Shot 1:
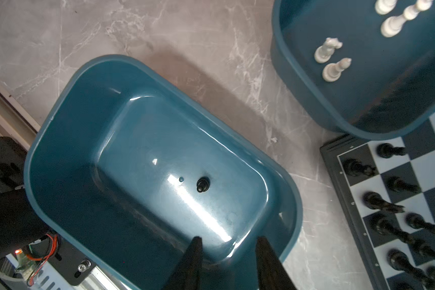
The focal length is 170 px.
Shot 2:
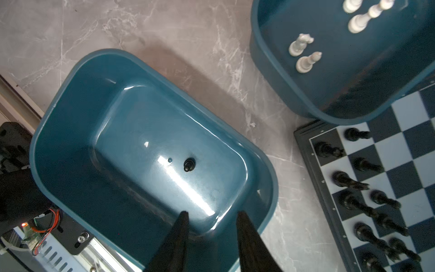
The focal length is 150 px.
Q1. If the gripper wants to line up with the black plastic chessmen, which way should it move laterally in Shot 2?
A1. right

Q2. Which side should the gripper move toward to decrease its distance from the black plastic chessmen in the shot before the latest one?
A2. right

